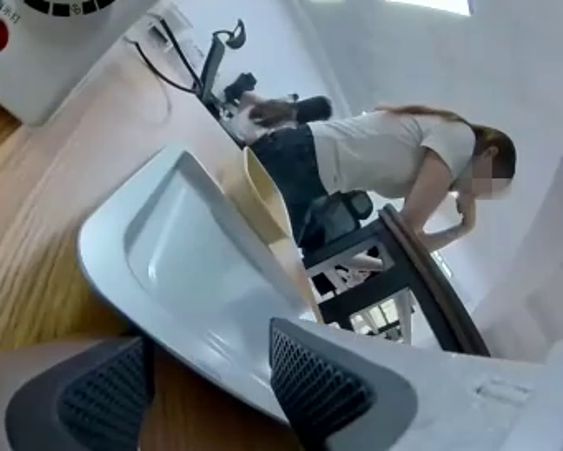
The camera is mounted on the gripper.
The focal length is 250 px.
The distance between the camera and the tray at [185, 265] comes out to 14 cm.
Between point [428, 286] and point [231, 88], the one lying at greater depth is point [231, 88].
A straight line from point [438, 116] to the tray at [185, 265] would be 79 cm long.
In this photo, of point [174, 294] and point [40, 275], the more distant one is point [174, 294].
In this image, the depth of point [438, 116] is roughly 65 cm.
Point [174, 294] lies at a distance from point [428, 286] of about 55 cm.
